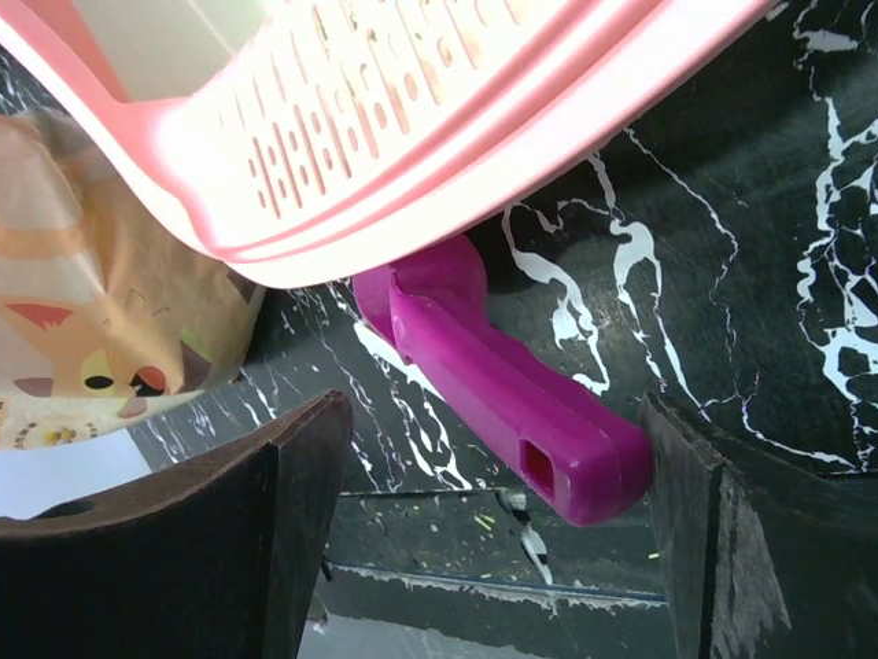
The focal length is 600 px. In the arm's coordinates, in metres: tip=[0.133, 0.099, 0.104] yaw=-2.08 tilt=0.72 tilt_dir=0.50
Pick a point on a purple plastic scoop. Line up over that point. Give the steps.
Purple plastic scoop: at (572, 449)
Where the gripper would land: (503, 397)
Gap right in the picture ~ 0.026 m
Gap up in the picture ~ 0.002 m
Picture right, in the arm's axes = (cos(yaw), sin(yaw)) = (cos(-2.08), sin(-2.08)) = (-0.487, -0.873)
Picture up, in the arm's axes = (-sin(yaw), cos(yaw)) = (0.873, -0.487)
Move = gap right * picture right + gap up * picture up = 0.026 * (-0.487, -0.873) + 0.002 * (0.873, -0.487) = (-0.011, -0.024) m
New position = tip + move = (0.133, 0.099) + (-0.011, -0.024) = (0.122, 0.075) m
Length of the move = sqrt((-0.011)**2 + (-0.024)**2) = 0.026 m
Lined up to begin with (within 0.02 m)? 0.026 >= 0.02, so no
